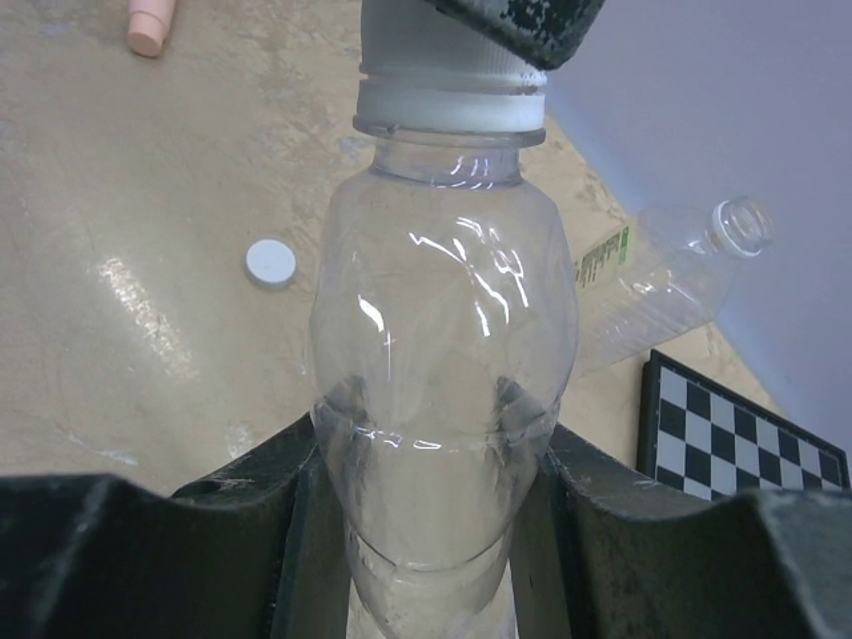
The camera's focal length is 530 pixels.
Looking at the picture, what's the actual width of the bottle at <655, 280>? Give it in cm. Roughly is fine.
Roughly 9 cm.
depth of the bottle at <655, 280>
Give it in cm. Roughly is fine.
About 36 cm.
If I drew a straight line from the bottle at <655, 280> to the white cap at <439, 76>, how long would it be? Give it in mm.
approx 317 mm
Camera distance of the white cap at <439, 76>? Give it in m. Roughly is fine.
Roughly 0.08 m from the viewpoint.
